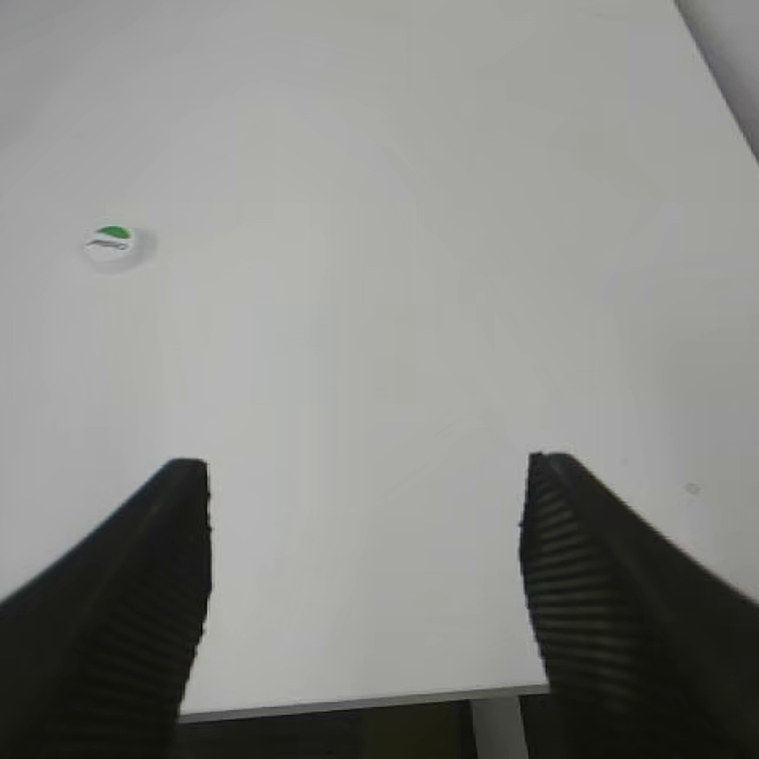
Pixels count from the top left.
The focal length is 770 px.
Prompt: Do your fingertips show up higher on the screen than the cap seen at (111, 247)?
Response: No.

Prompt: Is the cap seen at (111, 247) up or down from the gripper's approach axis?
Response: Down.

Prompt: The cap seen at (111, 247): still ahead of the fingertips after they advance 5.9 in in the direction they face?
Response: Yes.

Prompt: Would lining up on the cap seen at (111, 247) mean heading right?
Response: No.

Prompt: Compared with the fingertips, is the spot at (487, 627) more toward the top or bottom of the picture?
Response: Bottom.

